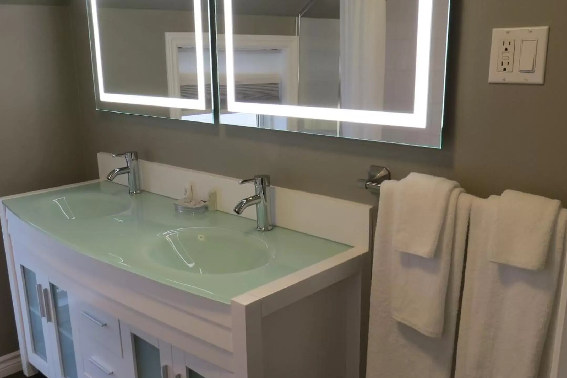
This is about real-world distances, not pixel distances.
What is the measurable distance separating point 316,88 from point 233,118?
361 mm

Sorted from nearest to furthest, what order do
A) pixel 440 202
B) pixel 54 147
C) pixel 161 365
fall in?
1. pixel 440 202
2. pixel 161 365
3. pixel 54 147

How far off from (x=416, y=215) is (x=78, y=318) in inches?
45.1

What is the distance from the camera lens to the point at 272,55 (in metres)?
1.61

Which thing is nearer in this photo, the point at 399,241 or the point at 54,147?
the point at 399,241

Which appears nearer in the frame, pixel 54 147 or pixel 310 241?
pixel 310 241

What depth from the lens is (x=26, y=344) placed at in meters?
2.22

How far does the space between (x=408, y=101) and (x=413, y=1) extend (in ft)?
0.72

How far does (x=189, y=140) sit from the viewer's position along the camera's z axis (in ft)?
6.43

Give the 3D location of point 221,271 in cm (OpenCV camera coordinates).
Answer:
(-18, 24, 163)

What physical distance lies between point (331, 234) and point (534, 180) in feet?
1.83

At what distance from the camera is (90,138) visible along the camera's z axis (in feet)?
8.03

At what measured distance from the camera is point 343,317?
150cm

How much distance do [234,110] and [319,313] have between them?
2.32ft

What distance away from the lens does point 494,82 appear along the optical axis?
1.19 meters

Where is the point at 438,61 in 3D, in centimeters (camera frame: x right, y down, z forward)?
(34, -28, 125)

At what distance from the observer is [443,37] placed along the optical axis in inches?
48.4

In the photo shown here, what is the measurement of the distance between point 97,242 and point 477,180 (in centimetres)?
105

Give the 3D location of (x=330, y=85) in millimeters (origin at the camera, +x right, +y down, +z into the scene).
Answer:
(124, -273, 1477)

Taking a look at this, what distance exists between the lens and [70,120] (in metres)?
2.44

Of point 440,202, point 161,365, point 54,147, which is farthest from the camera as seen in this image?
point 54,147

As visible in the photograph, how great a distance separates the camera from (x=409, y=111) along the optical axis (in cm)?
132

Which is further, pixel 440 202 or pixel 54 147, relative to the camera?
pixel 54 147
